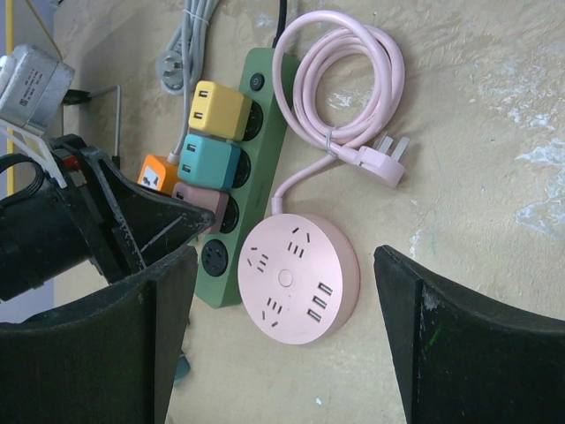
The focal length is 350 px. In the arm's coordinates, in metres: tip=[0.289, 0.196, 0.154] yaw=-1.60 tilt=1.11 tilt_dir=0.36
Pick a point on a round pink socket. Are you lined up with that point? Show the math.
Round pink socket: at (295, 278)
Going straight down, the gripper lands at: (401, 250)
Error right in the image ≈ -0.078 m
Error up in the image ≈ -0.022 m
Image right, in the arm's axes = (cos(yaw), sin(yaw)) = (cos(-1.60), sin(-1.60)) = (-0.029, -1.000)
Image up, in the arm's axes = (-sin(yaw), cos(yaw)) = (1.000, -0.029)
Move = error right * image right + error up * image up = -0.078 * (-0.029, -1.000) + (-0.022) * (1.000, -0.029) = (-0.020, 0.079) m
Goal = tip + move = (0.289, 0.196) + (-0.020, 0.079) = (0.269, 0.275) m
Distance to move = sqrt((-0.020)^2 + 0.079^2) = 0.081 m
Lined up (within 0.02 m)? 0.081 >= 0.02, so no
